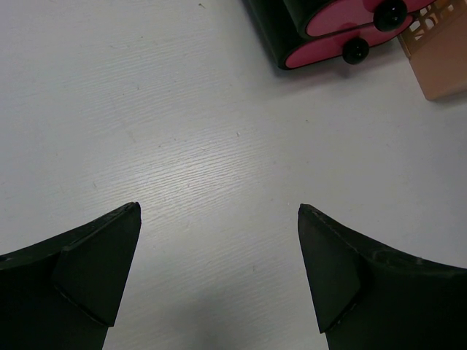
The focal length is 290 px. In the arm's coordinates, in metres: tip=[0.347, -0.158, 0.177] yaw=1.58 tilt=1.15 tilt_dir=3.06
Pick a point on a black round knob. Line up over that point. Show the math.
Black round knob: pixel (390, 16)
Where the gripper would land: (194, 232)
Offset right in the picture ≈ 0.179 m
Offset up in the picture ≈ 0.205 m
Picture right, in the arm's axes = (cos(yaw), sin(yaw)) = (cos(1.58), sin(1.58)) = (-0.009, 1.000)
Picture up, in the arm's axes = (-sin(yaw), cos(yaw)) = (-1.000, -0.009)
Move = offset right * picture right + offset up * picture up = 0.179 * (-0.009, 1.000) + 0.205 * (-1.000, -0.009) = (-0.207, 0.177) m
New position = tip + move = (0.347, -0.158) + (-0.207, 0.177) = (0.140, 0.019) m
Distance to move = sqrt((-0.207)^2 + 0.177^2) = 0.272 m
Lined up before the move (within 0.02 m)? 0.272 >= 0.02, so no
